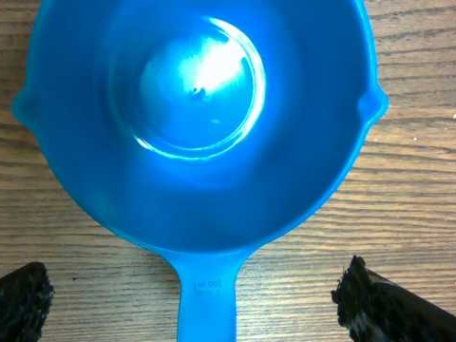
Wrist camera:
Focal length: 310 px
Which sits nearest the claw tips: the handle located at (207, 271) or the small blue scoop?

The handle

